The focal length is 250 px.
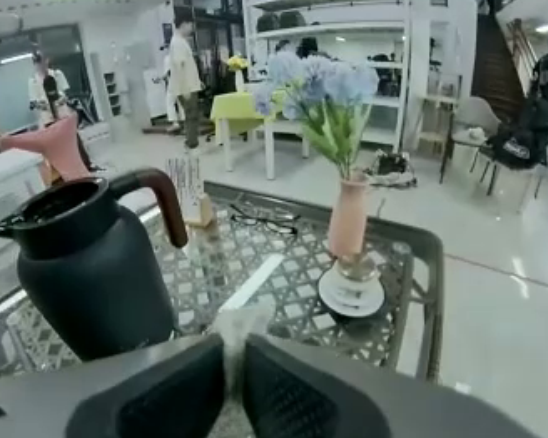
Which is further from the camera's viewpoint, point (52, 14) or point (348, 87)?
point (52, 14)

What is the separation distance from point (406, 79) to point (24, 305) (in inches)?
128.06

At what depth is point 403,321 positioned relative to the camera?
1.021 ft

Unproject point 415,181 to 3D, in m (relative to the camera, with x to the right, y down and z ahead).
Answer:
(1.216, -0.313, 2.071)

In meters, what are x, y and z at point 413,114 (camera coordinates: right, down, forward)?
(1.606, -1.158, 2.633)

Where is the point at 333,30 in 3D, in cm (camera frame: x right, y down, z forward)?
(73.9, -211.9, 249.3)

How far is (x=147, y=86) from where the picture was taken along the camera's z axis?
4351mm

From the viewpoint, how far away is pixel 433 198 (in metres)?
1.92

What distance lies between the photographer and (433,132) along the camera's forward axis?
2636mm

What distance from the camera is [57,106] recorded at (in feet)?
6.12

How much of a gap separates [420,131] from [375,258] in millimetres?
2973

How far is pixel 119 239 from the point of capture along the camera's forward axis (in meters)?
0.19

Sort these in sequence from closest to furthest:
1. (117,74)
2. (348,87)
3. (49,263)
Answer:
(49,263), (348,87), (117,74)

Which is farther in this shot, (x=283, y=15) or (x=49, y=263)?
(x=283, y=15)

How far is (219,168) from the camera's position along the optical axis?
2.58 meters

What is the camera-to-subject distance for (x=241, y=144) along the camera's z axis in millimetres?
3286

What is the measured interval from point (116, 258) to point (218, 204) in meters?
0.40

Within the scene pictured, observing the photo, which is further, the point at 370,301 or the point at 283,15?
the point at 283,15

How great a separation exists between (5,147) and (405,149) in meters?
3.76

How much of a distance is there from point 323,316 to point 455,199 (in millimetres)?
2135

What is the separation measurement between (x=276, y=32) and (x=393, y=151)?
194.6cm

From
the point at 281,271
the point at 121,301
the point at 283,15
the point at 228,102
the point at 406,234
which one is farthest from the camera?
the point at 283,15

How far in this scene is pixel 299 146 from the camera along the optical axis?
3116mm
